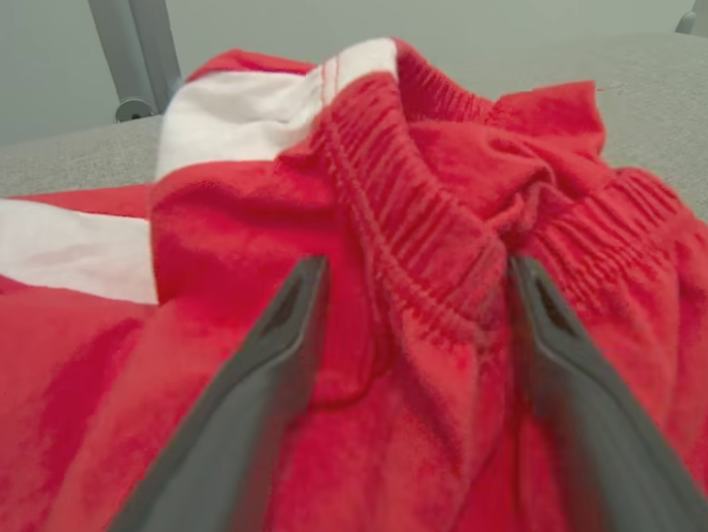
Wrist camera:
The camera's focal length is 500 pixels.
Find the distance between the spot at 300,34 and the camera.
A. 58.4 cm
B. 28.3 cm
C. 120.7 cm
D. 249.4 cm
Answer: A
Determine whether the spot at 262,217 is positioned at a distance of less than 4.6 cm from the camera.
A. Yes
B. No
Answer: B
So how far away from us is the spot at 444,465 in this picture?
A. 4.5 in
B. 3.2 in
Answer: B
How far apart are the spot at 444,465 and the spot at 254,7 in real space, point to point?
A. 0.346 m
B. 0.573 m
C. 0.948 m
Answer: B
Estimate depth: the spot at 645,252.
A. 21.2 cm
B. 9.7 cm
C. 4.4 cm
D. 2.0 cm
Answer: B
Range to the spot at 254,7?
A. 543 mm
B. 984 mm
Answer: A
